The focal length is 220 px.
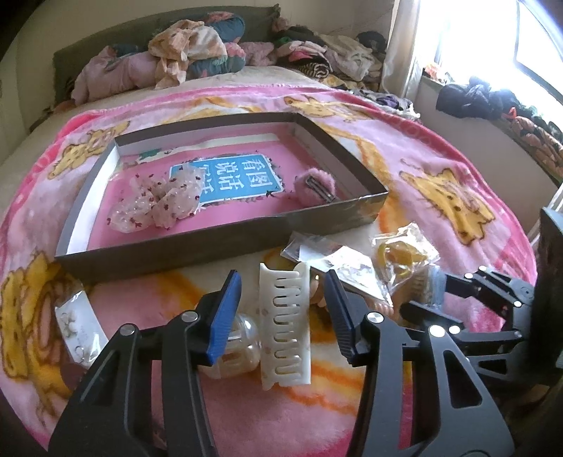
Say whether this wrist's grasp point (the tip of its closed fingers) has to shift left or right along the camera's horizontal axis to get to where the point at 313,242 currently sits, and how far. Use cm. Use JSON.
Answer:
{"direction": "right", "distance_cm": 2.4}

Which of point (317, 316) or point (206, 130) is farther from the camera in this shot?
point (206, 130)

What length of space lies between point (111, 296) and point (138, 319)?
0.111 feet

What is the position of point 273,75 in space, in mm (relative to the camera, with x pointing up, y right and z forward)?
(766, -40, 929)

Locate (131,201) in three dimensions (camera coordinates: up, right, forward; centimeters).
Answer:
(1.8, -12.5, 14.9)

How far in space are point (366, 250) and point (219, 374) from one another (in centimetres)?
15.5

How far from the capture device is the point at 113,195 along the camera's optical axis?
0.657 ft

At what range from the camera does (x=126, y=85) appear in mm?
751

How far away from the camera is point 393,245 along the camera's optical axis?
0.541 feet

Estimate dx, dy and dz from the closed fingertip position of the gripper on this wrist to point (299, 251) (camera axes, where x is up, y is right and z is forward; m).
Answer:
(0.016, 0.012, 0.014)

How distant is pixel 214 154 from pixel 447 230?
0.314 metres

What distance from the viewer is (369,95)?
50.74 inches

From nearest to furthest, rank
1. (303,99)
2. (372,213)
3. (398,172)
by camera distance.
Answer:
(372,213) < (398,172) < (303,99)

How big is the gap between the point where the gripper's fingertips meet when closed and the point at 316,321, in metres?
0.043

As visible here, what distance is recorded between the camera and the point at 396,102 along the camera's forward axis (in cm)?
117.4

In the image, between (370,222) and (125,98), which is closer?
(370,222)

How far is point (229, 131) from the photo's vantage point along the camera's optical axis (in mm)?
306

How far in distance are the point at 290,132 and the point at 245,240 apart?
24.6 centimetres

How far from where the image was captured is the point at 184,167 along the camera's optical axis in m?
0.195

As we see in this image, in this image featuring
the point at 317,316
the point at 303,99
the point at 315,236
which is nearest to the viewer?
the point at 317,316

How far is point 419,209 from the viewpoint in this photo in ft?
0.738

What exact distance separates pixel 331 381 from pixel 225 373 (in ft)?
0.221

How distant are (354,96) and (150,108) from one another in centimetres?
60.8

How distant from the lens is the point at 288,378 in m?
0.093

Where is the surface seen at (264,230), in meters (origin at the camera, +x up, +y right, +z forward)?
(-0.005, -0.012, 0.154)

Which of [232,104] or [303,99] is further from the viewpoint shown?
[303,99]

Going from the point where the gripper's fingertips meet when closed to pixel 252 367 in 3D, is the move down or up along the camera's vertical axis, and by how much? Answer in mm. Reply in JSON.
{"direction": "down", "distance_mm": 45}
